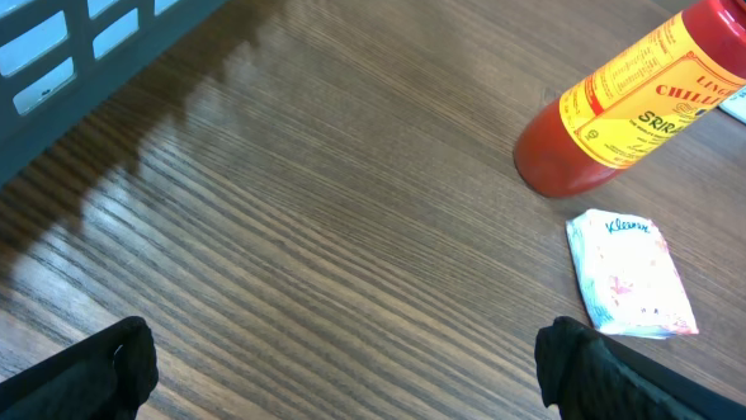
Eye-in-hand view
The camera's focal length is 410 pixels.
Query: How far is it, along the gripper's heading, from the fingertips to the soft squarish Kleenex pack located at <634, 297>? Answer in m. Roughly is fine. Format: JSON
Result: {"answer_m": 0.11}
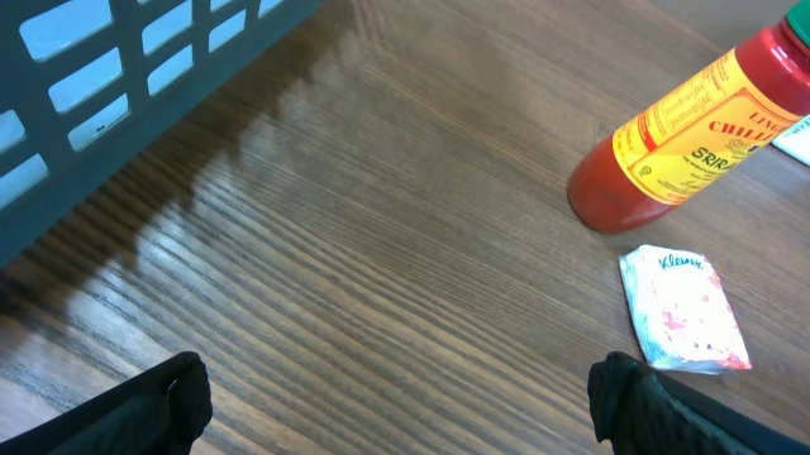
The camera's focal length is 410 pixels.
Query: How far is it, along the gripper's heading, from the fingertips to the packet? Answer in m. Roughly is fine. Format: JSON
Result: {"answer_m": 0.11}
